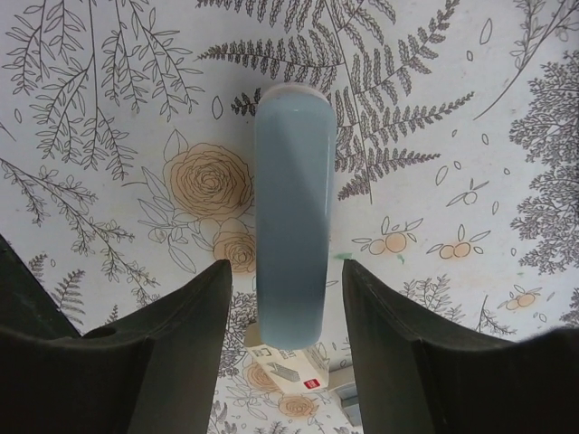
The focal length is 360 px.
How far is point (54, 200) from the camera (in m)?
0.170
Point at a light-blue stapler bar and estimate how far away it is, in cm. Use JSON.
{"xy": [291, 244], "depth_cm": 13.1}
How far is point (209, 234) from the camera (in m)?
0.181
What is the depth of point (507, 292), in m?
0.205
